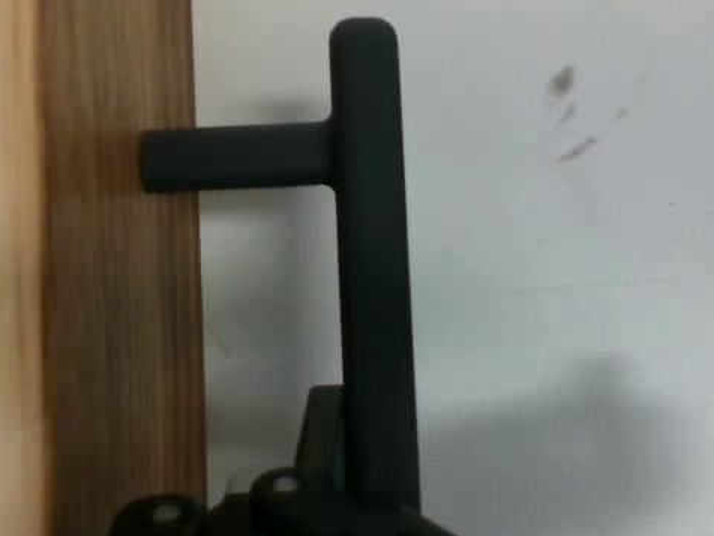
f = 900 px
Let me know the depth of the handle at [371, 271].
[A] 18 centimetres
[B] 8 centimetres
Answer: [A] 18 centimetres
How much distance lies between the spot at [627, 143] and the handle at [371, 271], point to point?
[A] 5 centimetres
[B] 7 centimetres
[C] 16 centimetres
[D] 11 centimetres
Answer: [D] 11 centimetres
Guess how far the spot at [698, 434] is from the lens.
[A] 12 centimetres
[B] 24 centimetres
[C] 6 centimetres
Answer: [B] 24 centimetres
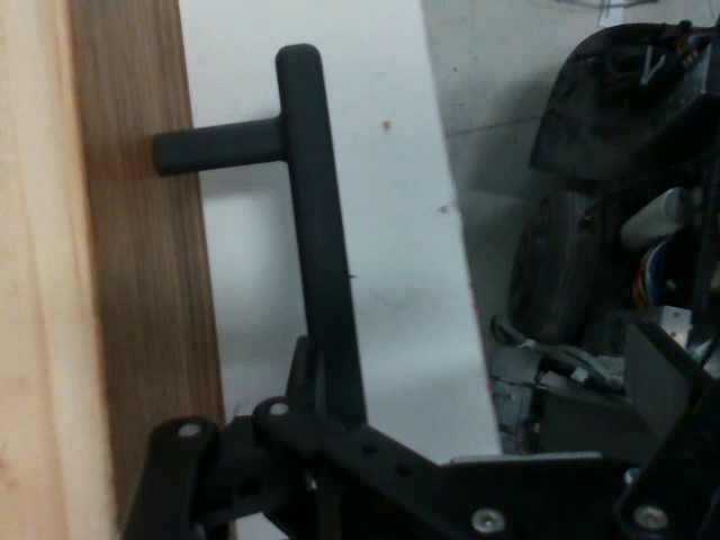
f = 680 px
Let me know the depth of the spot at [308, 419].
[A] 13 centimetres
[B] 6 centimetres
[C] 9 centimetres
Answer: [A] 13 centimetres
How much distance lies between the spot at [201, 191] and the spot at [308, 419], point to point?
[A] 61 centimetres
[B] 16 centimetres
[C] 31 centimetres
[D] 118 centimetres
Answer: [B] 16 centimetres
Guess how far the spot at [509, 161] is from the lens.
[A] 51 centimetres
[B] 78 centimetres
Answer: [B] 78 centimetres
